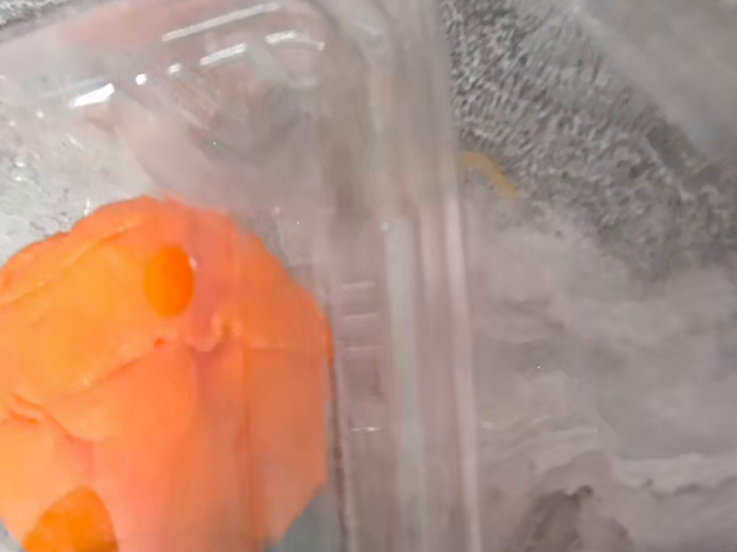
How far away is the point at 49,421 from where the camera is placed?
103mm

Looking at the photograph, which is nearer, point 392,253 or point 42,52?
point 392,253

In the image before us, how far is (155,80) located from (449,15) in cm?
6.7

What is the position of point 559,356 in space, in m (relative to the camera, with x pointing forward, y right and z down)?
(0.139, 0.034, 0.015)

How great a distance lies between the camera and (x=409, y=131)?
15.1cm

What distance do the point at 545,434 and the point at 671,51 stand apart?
2.61 inches

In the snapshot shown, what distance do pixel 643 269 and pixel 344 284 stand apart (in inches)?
2.13

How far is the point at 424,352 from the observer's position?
0.474 ft

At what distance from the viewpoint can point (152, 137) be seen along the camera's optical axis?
0.165m

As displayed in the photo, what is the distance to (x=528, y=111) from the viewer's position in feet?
0.479

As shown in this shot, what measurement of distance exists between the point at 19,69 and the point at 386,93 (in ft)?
0.324

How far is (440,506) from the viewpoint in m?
0.140

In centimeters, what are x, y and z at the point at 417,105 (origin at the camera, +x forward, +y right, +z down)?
(15.1, 0.8, -3.1)

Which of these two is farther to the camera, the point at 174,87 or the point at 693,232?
the point at 174,87

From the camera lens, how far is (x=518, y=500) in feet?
0.451

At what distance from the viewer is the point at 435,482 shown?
0.141 m

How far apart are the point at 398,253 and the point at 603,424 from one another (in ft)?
0.159

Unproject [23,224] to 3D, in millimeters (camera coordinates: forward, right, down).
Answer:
(171, -91, -13)

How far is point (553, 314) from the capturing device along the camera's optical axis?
14.0cm

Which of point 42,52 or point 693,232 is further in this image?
point 42,52
